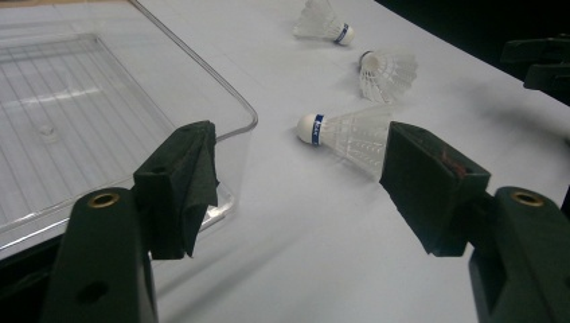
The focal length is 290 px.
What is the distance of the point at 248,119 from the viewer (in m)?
0.15

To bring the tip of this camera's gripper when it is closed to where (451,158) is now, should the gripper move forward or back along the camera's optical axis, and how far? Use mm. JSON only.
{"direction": "back", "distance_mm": 25}

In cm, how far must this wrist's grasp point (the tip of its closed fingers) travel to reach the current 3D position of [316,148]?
15.4

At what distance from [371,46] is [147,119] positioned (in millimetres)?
356

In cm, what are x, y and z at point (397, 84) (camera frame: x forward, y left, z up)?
(33.5, -12.9, 8.9)

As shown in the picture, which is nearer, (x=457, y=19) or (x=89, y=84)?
(x=89, y=84)

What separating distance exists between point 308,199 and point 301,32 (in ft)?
0.92

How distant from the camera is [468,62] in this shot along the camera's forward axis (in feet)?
1.64

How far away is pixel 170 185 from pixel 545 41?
0.44 metres

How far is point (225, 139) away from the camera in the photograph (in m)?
0.13

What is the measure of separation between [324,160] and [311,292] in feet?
0.37

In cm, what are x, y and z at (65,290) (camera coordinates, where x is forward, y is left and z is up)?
(4.9, 3.8, -2.2)

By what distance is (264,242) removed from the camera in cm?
18.8

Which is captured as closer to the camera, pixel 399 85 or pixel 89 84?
pixel 89 84

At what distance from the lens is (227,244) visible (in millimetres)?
182

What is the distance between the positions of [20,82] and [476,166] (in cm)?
31.1

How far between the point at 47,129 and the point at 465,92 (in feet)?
1.58

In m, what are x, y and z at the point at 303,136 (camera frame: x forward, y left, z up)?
(0.252, -0.015, 0.022)

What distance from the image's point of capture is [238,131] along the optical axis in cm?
13.7

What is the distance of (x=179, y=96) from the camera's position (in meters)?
0.27

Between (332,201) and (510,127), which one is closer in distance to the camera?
(332,201)

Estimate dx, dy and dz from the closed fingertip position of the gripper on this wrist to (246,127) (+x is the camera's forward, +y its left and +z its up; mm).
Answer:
(33, 23, 12)

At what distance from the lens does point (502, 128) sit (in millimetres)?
364

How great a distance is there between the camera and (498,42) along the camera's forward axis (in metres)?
0.54

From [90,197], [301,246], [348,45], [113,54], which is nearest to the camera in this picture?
[90,197]

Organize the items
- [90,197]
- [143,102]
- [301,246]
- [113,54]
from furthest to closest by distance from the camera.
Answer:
1. [113,54]
2. [143,102]
3. [301,246]
4. [90,197]

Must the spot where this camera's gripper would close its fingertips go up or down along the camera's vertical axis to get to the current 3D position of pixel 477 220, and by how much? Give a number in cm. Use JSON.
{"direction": "down", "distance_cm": 2.0}
